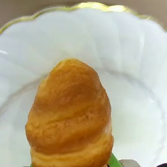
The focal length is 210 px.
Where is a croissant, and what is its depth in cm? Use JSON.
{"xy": [70, 136], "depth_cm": 10.0}
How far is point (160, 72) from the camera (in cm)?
12.4
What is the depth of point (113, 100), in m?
0.13
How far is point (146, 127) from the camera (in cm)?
14.7
